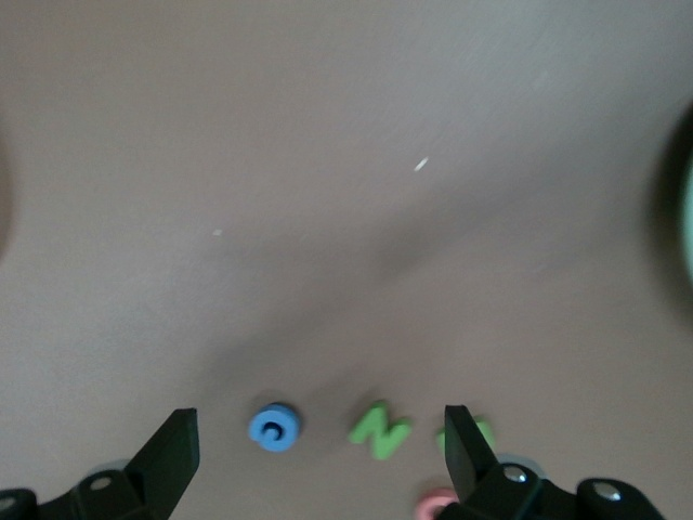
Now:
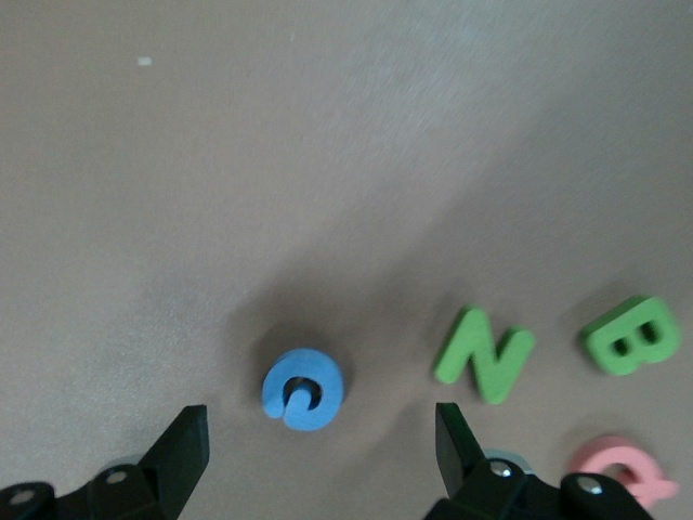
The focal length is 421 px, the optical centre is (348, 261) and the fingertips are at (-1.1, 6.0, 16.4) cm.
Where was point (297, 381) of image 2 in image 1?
[271, 424]
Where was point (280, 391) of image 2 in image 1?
[261, 427]
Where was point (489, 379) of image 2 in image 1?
[380, 446]
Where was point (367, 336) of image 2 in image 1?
[316, 407]
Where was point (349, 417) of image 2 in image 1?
[297, 448]
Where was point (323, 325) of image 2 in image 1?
[292, 396]
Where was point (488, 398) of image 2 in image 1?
[377, 456]
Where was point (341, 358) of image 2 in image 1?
[299, 416]
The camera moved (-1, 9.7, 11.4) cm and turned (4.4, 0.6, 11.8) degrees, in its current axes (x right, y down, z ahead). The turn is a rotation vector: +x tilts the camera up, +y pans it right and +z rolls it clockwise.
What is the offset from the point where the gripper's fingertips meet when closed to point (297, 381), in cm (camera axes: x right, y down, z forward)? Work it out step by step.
Same point in image 1: (271, 424)
Lens distortion: small
Without the rotation = (271, 424) rotated by (-4.4, -0.6, -11.8) degrees = (303, 476)
Shift in y = 476 - 381 = 95 px
Pixels from centre = 476 - 261 = 215 px
Depth = (focal length × move down - pixels from centre × move ahead) / shift = (421 × 9.7 - 215 × 11.4) / 95 = (4083.7 - 2451) / 95 = 1632.7 / 95 = 17.2 cm
Right of the camera = (x - centre x) × depth / focal length = (297 - 348) × 17.2 / 421 = -2.1 cm
Down from the camera = (y - centre y) × depth / focal length = (381 - 261) × 17.2 / 421 = 4.9 cm
Offset = (right, down, depth) - fingertips = (-2.1, 4.9, 17.2) - (-1.1, 6.0, 16.4) = (-1.0, -1.1, 0.8) cm
Would the fingertips close on that exact spot? maybe
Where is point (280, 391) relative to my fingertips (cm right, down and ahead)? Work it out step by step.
Same point in image 1: (261, 427)
Lens distortion: small
Without the rotation = (261, 427) rotated by (-4.4, -0.6, -11.8) degrees = (294, 481)
Shift in y = 481 - 391 = 90 px
Pixels from centre = 481 - 261 = 220 px
Depth = (focal length × move down - pixels from centre × move ahead) / shift = (421 × 9.7 - 220 × 11.4) / 90 = (4083.7 - 2508) / 90 = 1575.7 / 90 = 17.5 cm
Right of the camera = (x - centre x) × depth / focal length = (280 - 348) × 17.5 / 421 = -2.8 cm
Down from the camera = (y - centre y) × depth / focal length = (391 - 261) × 17.5 / 421 = 5.4 cm
Offset = (right, down, depth) - fingertips = (-2.8, 5.4, 17.5) - (-1.1, 6.0, 16.4) = (-1.7, -0.6, 1.1) cm
Would the fingertips close on that exact spot? maybe
